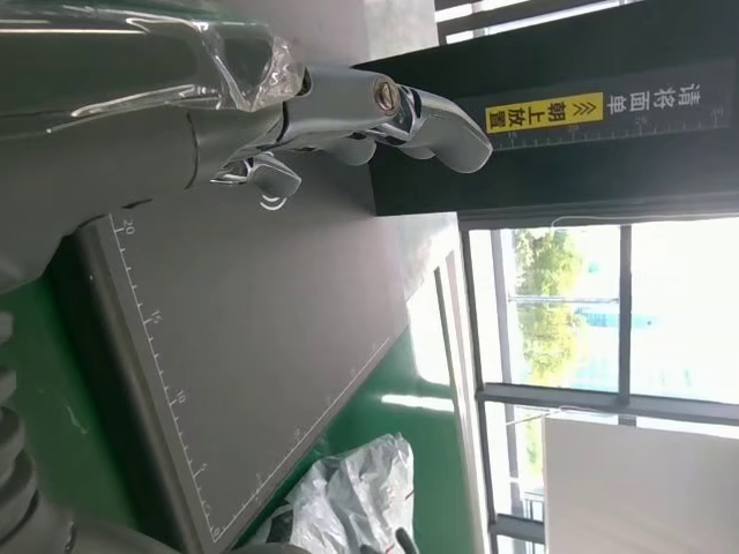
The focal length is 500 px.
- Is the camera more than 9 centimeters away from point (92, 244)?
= yes
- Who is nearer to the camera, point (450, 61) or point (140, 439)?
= point (140, 439)
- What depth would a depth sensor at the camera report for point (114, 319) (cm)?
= 21.5
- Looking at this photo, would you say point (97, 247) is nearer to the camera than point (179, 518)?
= yes
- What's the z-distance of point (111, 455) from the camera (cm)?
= 24.0
